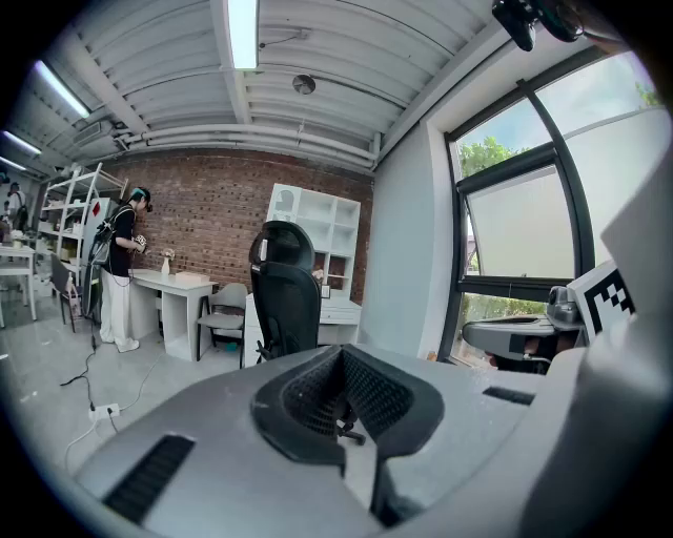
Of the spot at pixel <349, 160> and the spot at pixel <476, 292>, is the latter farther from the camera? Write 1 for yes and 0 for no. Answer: 0
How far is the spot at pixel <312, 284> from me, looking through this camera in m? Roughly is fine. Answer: 0.4m
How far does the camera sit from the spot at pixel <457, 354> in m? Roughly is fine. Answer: 1.1m
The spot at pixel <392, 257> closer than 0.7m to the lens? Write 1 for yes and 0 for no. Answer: 0
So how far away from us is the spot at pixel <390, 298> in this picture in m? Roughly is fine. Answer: 1.5m
